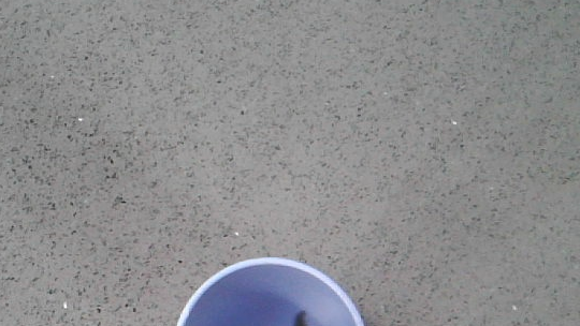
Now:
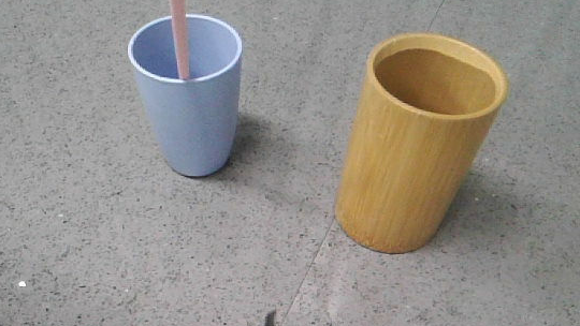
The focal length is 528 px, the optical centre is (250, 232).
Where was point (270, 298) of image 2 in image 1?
out of view
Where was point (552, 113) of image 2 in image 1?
out of view
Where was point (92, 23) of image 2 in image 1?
[188, 73]
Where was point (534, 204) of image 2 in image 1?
out of view
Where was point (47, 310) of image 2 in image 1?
out of view
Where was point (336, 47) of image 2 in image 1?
[536, 209]
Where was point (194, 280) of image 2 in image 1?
out of view
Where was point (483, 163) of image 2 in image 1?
out of view
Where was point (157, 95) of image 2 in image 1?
out of view
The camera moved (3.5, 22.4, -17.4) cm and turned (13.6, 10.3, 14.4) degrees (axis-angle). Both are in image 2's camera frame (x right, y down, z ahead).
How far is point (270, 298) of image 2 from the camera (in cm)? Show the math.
In image 1: out of view, so can't triangulate
Estimated depth ≈ 36.9 cm
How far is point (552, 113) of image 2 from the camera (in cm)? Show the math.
In image 1: out of view, so can't triangulate
Estimated depth ≈ 49.2 cm
